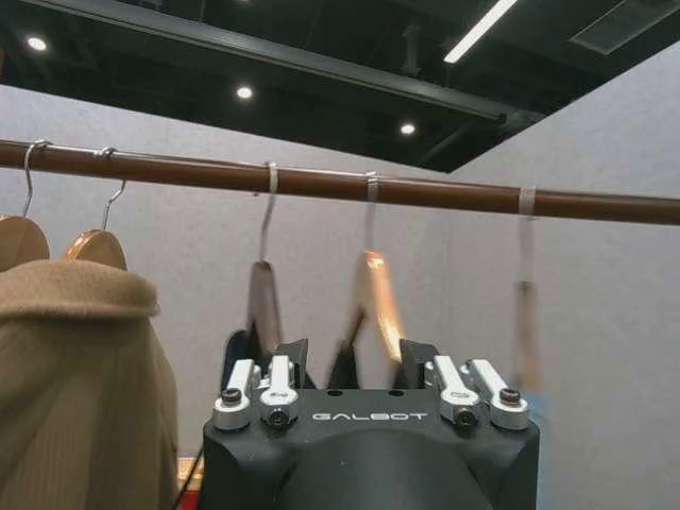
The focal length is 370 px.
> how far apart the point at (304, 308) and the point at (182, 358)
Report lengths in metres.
~0.604 metres.
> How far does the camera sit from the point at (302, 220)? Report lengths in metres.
~1.929 metres.
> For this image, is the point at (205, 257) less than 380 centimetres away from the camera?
Yep.
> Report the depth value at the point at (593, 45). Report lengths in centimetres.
~335.3 centimetres.
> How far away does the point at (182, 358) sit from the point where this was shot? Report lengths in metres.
~1.668 metres.
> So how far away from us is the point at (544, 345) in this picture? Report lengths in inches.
~32.5 inches.
